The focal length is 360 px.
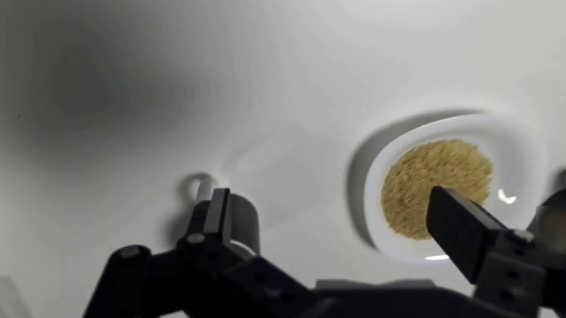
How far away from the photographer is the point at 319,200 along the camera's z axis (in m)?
0.49

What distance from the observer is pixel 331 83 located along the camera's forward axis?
0.42 meters

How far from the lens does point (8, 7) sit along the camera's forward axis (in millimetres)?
361

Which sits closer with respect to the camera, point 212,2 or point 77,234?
point 212,2

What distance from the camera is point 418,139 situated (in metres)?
0.44

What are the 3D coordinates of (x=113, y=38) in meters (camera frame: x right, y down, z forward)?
(-0.184, -0.131, 0.382)

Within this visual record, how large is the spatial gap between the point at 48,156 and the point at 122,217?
4.72 inches

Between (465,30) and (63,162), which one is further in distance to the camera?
(63,162)

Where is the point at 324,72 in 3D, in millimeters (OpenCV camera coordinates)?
(46, -98, 414)

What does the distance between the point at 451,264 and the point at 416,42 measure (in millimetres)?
335

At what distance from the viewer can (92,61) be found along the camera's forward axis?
0.39m

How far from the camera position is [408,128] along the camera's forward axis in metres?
0.45

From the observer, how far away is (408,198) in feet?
1.53

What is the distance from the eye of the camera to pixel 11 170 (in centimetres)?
44.2

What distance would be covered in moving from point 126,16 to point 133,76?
6.4cm

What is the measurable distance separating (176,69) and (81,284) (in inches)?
14.71

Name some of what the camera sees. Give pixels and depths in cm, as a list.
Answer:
- bowl (512, 154): 46.2 cm

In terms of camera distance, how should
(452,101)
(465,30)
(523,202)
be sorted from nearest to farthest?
1. (465,30)
2. (452,101)
3. (523,202)
